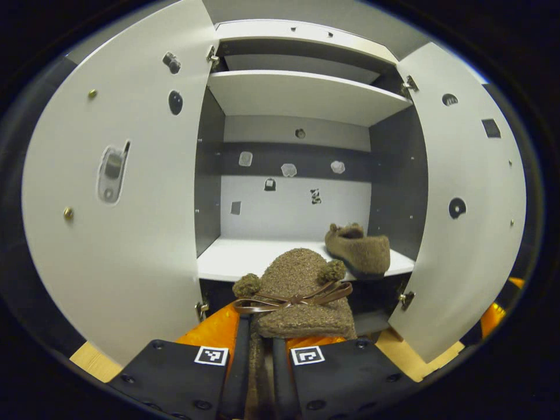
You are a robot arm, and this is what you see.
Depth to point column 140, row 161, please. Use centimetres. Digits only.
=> 13.5
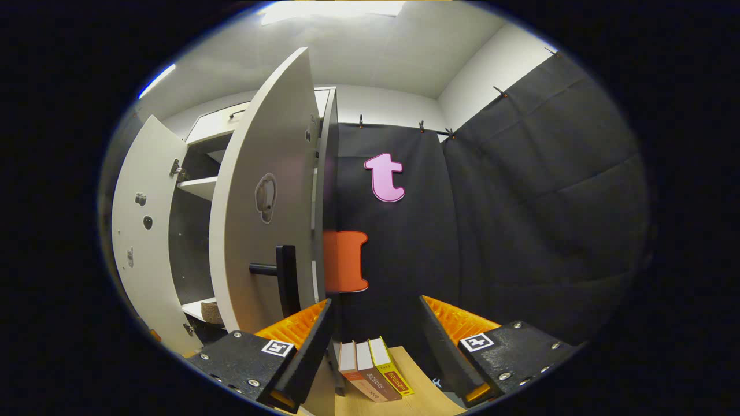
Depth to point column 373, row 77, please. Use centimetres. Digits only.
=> 161.0
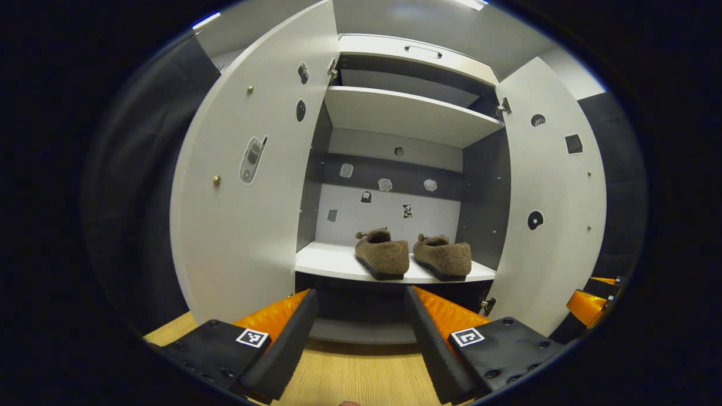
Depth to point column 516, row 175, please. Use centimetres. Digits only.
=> 33.3
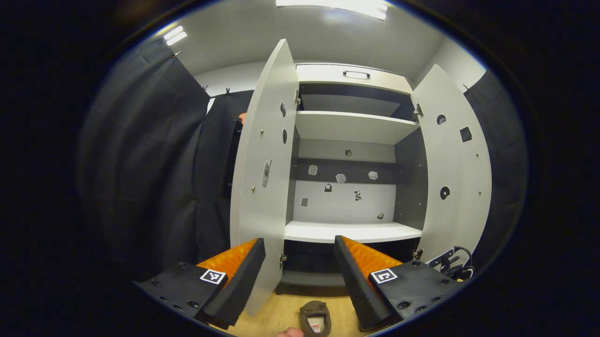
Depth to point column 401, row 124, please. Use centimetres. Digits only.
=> 45.9
